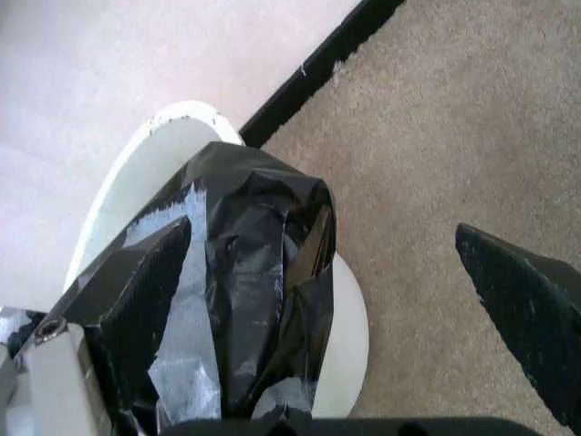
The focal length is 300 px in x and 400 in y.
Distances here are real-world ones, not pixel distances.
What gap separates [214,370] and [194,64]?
1.363 feet

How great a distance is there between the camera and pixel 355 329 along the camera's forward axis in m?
0.353

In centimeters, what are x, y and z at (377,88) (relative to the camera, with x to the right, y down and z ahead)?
(13.5, -15.1, 46.1)

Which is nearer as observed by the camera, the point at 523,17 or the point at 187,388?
the point at 187,388

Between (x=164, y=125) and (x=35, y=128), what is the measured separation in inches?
12.67

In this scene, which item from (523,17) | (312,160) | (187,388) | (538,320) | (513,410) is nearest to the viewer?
(538,320)

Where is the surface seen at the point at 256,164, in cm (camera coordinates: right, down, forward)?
(-1.7, -2.0, 14.6)

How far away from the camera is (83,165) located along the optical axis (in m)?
0.508

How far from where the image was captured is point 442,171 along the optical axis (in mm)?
378

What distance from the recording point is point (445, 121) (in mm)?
390

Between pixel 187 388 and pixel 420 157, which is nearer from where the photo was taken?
pixel 187 388

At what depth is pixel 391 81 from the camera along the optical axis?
0.450 meters

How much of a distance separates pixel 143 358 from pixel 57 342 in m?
0.026

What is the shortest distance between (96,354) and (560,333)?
0.368ft

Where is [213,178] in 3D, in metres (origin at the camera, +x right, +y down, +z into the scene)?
(-0.037, -0.014, 0.142)

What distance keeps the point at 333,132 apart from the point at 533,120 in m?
0.258

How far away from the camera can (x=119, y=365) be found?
2.94 inches

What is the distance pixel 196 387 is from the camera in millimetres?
116

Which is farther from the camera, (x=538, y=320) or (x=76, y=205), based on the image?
(x=76, y=205)

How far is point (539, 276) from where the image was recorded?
3.03 inches

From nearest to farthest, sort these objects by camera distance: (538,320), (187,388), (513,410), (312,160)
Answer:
1. (538,320)
2. (187,388)
3. (513,410)
4. (312,160)

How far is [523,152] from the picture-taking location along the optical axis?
1.091 ft

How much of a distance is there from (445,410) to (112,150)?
0.565 meters
